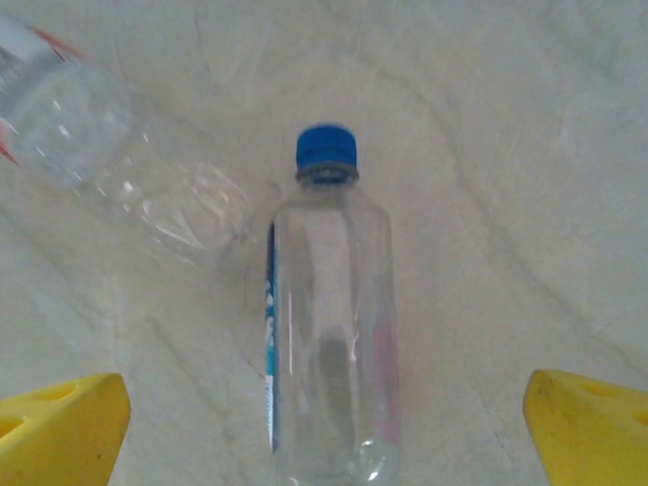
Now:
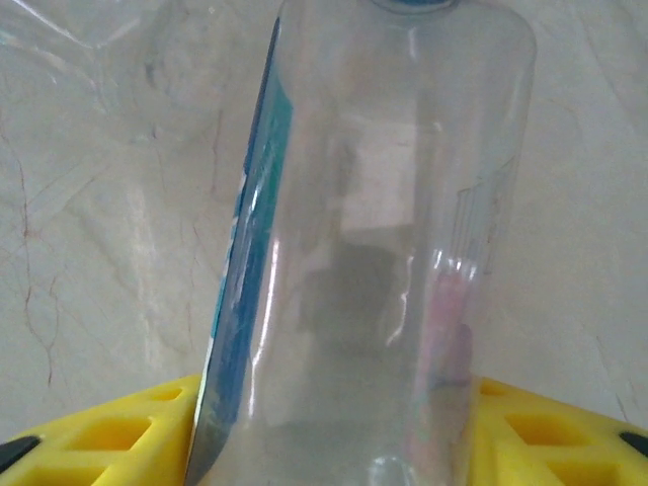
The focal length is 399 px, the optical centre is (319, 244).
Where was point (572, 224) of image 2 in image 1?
[457, 325]
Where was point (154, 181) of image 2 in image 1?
[205, 301]
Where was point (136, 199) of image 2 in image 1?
[193, 313]
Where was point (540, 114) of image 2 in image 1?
[435, 261]
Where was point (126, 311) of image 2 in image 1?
[184, 387]
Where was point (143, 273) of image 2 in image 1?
[196, 362]
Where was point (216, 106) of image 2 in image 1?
[245, 255]
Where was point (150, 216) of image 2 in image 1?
[202, 324]
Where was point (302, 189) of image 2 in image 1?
[301, 308]
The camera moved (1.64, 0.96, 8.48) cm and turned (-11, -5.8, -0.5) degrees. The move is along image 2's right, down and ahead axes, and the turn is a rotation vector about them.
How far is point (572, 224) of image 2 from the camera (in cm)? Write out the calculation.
Same point in image 1: (457, 325)
Lens distortion: small
Without the rotation = (457, 325) rotated by (11, 5.8, 0.5) degrees = (500, 250)
Parallax in x = 500 - 572 = -72 px
Pixels from centre = 500 - 319 = 181 px
Depth = (focal length * move right - pixels from centre * move ahead) / parallax = (399 * 1.64 - 181 * 8.48) / (-72) = (654.36 - 1534.88) / (-72) = -880.52 / (-72) = 12.2 cm
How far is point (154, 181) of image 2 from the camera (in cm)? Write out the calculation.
Same point in image 1: (205, 301)
Lens distortion: small
Without the rotation = (205, 301) rotated by (11, 5.8, 0.5) degrees = (248, 223)
Parallax in x = 248 - 154 = 94 px
Pixels from centre = 248 - 319 = -71 px
Depth = (focal length * move right - pixels from centre * move ahead) / parallax = (399 * 1.64 - (-71) * 8.48) / 94 = (654.36 - (-602.08)) / 94 = 1256.44 / 94 = 13.4 cm
